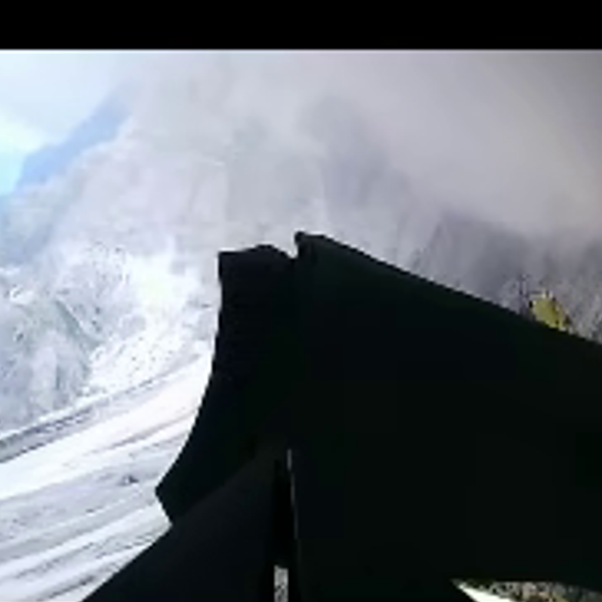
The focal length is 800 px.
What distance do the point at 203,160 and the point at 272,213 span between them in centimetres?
5.5

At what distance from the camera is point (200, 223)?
1.613 feet

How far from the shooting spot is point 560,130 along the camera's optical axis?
0.600 m

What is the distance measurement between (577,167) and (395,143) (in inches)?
5.99

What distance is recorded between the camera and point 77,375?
45.6 cm

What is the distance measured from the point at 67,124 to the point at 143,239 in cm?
7.9

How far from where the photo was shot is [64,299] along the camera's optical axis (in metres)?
0.456

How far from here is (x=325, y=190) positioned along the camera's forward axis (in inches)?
20.73

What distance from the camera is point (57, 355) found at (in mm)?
453

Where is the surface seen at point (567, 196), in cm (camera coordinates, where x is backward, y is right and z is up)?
(-60.0, 19.6, 7.7)

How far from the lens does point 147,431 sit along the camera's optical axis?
47.1 cm

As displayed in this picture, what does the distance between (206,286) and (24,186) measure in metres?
0.120

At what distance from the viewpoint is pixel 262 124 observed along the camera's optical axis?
1.678ft

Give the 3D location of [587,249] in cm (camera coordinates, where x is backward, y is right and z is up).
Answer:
(-60.5, 21.3, 3.8)

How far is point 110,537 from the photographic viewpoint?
1.506ft

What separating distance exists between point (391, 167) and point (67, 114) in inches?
8.44

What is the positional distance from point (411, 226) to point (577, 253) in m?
0.140

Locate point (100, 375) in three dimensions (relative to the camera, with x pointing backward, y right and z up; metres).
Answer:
(-0.462, -0.118, -0.044)
